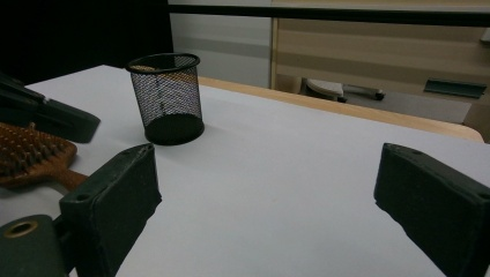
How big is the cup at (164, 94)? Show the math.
Physical size ≈ 12.6 cm
Endpoints: (162, 53), (168, 144)
Size in pixels = √((168 - 162)² + (144 - 53)²) = 91 px
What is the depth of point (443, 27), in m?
1.056
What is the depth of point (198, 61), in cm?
30.5
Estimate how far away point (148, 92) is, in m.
0.291
